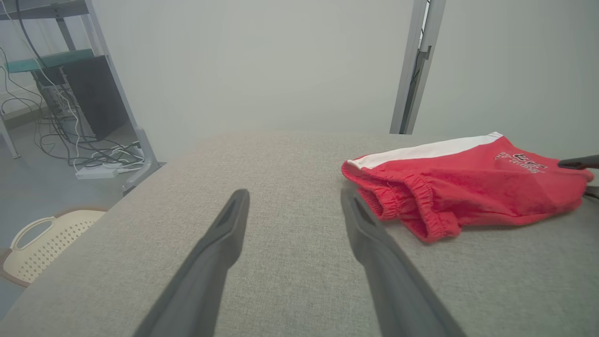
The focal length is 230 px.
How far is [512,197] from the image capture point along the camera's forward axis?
215mm

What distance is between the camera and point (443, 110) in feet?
2.149

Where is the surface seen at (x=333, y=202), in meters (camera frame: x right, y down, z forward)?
(0.041, 0.047, 0.269)

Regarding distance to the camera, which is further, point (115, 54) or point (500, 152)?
point (115, 54)

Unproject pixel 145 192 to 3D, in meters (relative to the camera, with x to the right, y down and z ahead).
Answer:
(-0.214, 0.042, 0.322)

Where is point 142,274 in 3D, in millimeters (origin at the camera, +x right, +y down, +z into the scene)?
(-143, 103, 208)

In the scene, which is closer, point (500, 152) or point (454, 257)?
point (454, 257)

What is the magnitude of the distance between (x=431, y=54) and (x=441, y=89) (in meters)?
0.100

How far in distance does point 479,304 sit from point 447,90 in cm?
61.5

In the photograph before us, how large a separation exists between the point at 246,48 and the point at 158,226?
1.879 ft

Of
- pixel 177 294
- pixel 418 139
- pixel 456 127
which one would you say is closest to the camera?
pixel 177 294

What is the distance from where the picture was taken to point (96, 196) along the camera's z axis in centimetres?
96.7

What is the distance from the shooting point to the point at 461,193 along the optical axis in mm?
204

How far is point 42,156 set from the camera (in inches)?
51.05

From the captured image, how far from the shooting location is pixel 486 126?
0.647 m

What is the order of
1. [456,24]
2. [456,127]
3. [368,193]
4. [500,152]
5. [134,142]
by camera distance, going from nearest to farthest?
[368,193]
[500,152]
[456,24]
[456,127]
[134,142]

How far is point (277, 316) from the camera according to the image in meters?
0.171

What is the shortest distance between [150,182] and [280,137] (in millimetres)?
230

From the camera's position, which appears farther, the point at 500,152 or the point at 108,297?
the point at 500,152

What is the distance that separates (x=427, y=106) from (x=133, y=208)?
725mm

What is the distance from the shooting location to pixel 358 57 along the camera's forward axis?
2.018 feet

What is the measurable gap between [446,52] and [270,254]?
65.8cm

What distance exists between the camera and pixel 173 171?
36.3 cm
